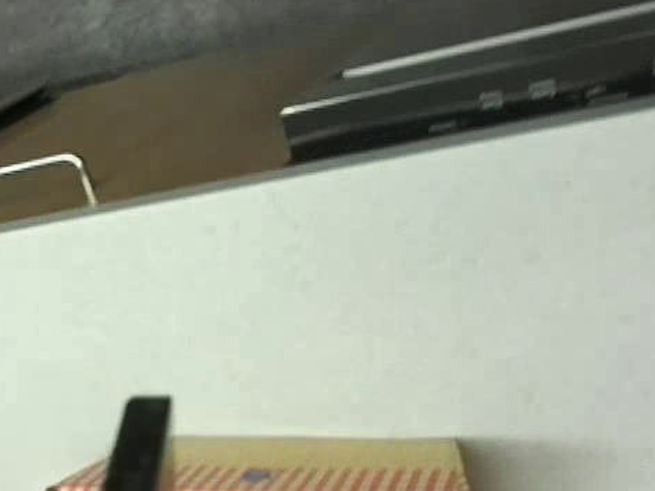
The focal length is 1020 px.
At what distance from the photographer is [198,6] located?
5.096 ft

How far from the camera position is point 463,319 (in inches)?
24.96

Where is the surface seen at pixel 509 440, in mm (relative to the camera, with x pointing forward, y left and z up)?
(661, -116, -125)

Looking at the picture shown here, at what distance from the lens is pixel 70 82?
1659mm

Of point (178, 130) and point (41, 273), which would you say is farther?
point (178, 130)

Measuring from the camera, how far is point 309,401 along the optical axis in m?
0.685

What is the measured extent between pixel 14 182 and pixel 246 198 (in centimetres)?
28.3

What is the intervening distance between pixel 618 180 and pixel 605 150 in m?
0.018

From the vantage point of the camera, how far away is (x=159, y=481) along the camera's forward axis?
12.8cm

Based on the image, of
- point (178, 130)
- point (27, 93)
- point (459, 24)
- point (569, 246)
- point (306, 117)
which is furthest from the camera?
point (27, 93)

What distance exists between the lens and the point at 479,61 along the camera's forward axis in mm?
671

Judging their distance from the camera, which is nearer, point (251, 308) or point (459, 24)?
point (251, 308)

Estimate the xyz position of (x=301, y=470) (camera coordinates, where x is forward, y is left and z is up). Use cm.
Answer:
(63.8, 1.7, -14.2)

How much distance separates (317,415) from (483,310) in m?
0.139

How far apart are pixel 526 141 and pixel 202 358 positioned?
10.28 inches

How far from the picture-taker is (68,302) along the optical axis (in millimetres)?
701

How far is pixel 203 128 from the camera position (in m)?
0.918

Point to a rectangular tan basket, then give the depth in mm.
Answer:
[335,454], 664 mm
